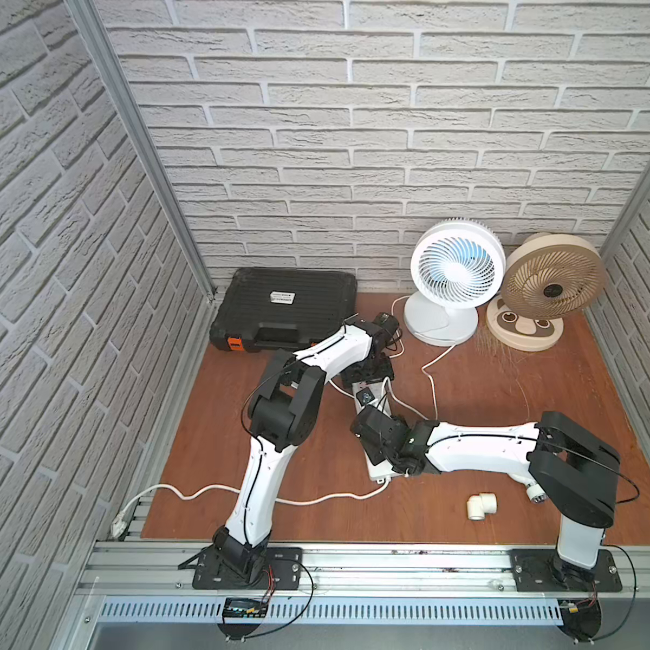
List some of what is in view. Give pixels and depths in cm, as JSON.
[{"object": "white fan power cable", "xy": [430, 361], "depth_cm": 105.2}, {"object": "aluminium mounting rail", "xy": [364, 572], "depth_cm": 77.7}, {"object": "beige bear desk fan", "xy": [550, 280], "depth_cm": 92.1}, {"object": "white pvc elbow fitting", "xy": [478, 505], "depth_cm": 80.9}, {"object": "white vent grille strip", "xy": [201, 612], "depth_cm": 71.2}, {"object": "white power strip cable", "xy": [117, 526], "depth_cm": 82.6}]
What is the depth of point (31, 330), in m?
0.616
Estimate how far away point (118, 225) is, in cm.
82.5
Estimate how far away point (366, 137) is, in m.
0.897
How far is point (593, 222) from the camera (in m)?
1.075
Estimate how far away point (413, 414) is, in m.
0.951
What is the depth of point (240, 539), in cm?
64.3
